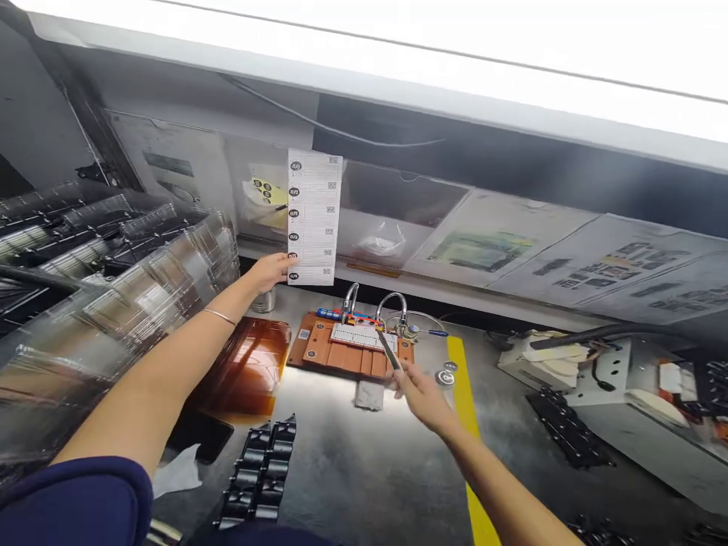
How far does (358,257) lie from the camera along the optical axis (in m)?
0.605

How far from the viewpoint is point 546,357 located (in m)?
0.742

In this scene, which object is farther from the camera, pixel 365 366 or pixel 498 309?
pixel 498 309

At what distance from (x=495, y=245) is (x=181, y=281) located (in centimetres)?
58.9

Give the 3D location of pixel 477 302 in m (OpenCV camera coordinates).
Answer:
(0.323, 0.114, 0.769)

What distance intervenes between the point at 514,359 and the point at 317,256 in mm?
694

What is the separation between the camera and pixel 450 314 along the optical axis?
889 millimetres

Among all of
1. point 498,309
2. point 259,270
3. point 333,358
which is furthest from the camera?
point 498,309

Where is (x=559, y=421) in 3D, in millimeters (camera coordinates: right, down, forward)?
(478, 491, 701)

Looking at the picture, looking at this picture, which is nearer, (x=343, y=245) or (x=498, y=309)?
(x=343, y=245)

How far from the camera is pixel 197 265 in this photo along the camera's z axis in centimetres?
36.5

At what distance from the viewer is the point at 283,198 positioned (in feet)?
1.475

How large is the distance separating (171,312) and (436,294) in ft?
2.136

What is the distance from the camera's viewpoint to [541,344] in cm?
77.4

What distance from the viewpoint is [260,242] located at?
61.4cm

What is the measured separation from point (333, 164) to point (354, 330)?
49.3cm

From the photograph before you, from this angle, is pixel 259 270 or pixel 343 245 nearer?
pixel 259 270

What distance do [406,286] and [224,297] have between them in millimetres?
495

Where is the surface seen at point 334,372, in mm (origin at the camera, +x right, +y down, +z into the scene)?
(-78, 332, 605)

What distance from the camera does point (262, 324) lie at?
0.673 meters

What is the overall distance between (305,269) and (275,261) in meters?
0.063

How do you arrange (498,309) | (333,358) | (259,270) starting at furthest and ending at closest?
(498,309)
(333,358)
(259,270)

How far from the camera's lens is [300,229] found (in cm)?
42.6
